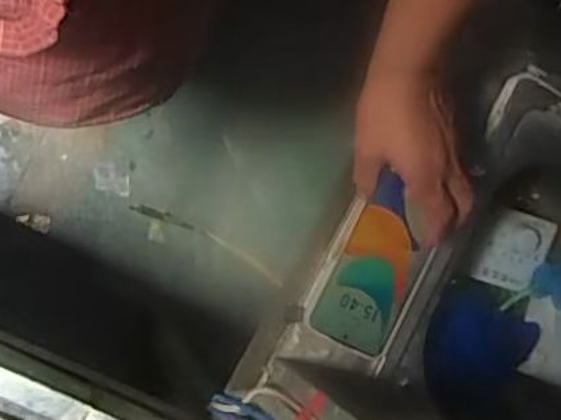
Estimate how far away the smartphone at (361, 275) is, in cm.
65.1
